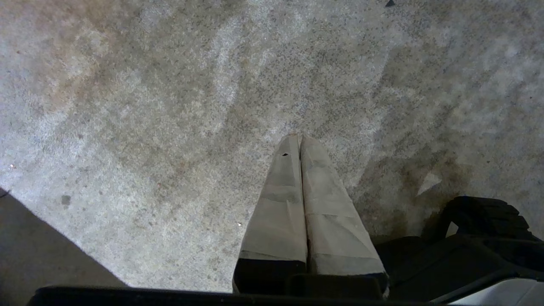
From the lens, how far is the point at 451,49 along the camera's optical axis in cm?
43.3

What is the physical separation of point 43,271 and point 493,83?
0.923 meters

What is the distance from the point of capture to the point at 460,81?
17.50 inches

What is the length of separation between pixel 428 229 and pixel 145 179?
0.541 metres

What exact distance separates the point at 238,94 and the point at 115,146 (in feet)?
0.801

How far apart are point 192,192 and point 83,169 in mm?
209

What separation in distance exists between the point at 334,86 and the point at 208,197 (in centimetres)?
30.0

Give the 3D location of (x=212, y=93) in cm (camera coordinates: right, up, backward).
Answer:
(-10.0, 10.6, -46.5)

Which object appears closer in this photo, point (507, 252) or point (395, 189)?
point (507, 252)

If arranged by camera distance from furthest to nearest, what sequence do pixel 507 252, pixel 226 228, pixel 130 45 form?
pixel 226 228 → pixel 130 45 → pixel 507 252

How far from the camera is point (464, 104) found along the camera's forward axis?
1.489ft

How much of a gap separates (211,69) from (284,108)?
13.6 cm

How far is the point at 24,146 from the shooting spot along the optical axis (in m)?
0.505

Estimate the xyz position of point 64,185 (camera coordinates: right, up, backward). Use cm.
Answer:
(-39.5, -5.4, -52.2)

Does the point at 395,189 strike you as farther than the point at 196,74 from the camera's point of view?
Yes

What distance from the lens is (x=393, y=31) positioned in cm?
42.9

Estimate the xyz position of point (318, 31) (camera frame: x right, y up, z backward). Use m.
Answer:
(0.075, 0.198, -0.434)

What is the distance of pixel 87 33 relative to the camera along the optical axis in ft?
1.467

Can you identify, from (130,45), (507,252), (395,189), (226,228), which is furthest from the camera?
(226,228)

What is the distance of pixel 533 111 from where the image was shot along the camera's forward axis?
452 millimetres

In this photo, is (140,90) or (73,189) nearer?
(140,90)

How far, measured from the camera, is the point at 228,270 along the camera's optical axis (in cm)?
55.5

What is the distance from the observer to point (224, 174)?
0.501m
